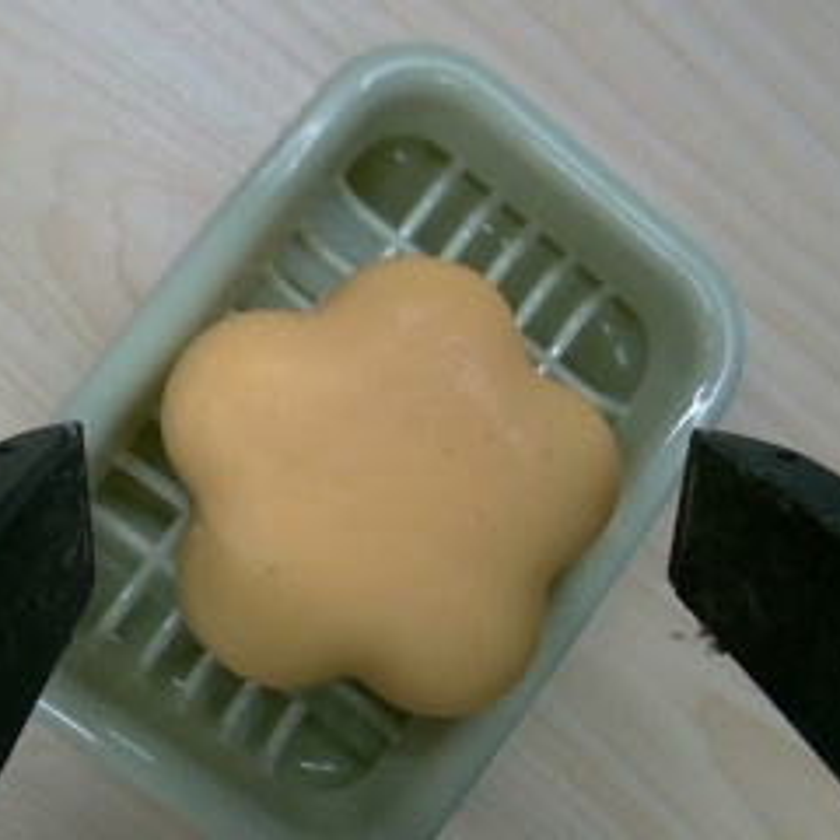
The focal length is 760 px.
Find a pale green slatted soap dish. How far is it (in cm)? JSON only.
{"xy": [656, 292], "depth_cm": 13.1}
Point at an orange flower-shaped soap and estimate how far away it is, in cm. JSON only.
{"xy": [390, 481], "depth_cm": 10.4}
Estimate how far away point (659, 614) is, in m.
0.159
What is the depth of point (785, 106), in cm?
16.7
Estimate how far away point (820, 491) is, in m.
0.075
